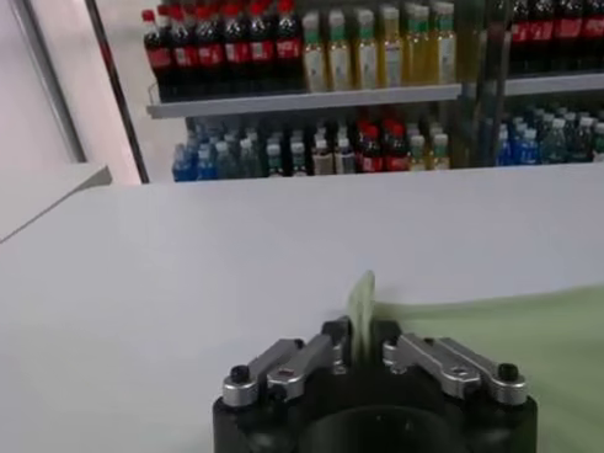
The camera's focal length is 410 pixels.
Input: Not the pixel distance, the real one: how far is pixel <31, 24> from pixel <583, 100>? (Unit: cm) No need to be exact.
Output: About 195 cm
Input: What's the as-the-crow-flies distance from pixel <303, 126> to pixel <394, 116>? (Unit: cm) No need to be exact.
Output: About 27 cm
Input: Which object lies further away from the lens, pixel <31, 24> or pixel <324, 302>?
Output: Pixel <31, 24>
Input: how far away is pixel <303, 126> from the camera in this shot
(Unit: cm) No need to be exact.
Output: About 119 cm
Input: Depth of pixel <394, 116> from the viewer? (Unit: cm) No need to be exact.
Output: About 115 cm
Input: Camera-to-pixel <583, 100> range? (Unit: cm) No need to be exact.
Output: About 107 cm
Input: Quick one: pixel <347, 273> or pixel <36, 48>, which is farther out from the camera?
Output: Pixel <36, 48>
